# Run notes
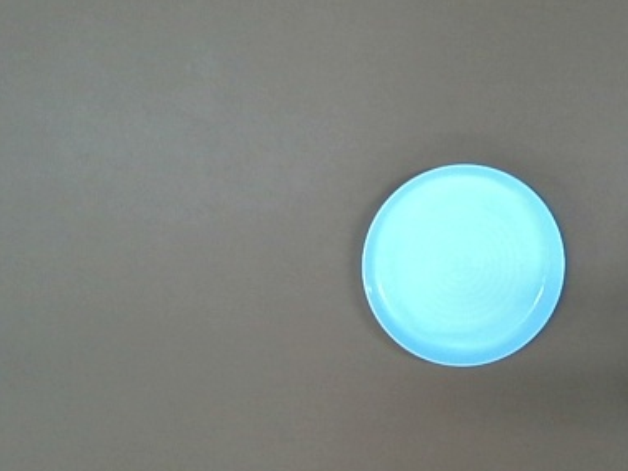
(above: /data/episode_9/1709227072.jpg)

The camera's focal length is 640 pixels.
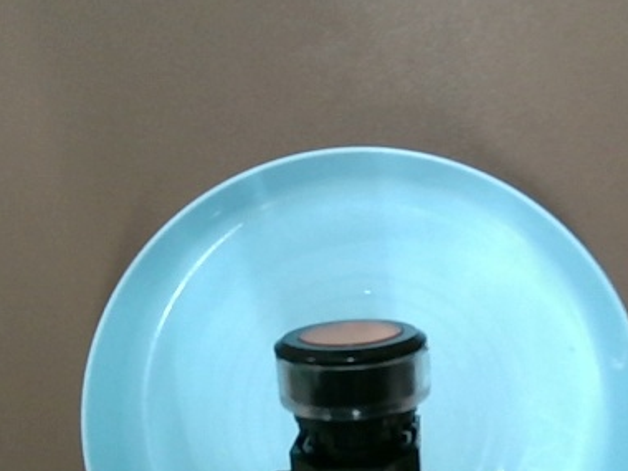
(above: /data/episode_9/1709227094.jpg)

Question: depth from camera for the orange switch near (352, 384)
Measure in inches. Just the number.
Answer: 5.1

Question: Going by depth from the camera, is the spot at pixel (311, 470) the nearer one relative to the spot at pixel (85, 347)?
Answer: Yes

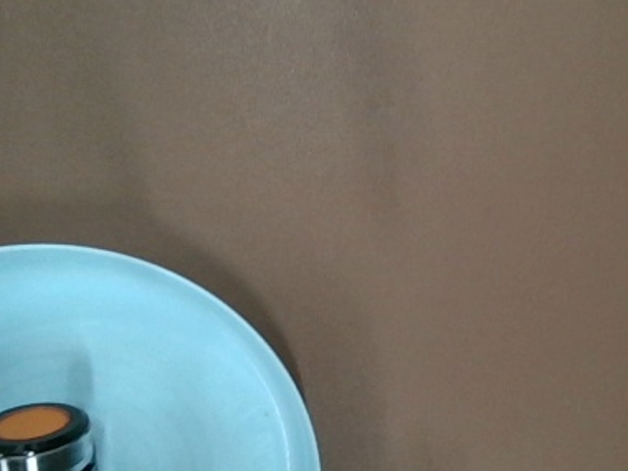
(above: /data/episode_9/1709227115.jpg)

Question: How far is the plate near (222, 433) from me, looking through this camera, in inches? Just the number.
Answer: 9.8

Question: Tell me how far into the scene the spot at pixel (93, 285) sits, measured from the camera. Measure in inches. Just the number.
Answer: 9.5

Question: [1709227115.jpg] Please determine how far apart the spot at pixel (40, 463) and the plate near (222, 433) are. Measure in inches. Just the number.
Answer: 2.5

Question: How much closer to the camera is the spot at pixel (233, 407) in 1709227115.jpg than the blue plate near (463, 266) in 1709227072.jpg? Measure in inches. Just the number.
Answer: 13.3

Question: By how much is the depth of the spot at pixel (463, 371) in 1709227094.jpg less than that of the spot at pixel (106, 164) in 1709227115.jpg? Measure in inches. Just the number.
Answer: 1.3

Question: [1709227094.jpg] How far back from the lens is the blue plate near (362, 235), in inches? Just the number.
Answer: 8.5

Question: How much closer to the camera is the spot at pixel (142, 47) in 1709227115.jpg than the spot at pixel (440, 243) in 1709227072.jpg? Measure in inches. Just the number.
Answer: 13.6

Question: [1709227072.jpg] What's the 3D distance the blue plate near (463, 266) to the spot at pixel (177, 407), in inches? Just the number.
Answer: 12.1

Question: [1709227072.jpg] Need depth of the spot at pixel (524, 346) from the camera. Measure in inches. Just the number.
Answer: 23.1

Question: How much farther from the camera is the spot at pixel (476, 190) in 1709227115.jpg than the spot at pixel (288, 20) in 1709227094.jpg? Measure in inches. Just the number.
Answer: 1.3

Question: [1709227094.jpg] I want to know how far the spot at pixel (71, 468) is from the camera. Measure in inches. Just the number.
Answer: 9.4

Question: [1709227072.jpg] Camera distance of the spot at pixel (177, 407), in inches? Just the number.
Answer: 24.9

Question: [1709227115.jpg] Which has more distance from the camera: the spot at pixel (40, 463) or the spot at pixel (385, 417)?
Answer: spot at pixel (385, 417)

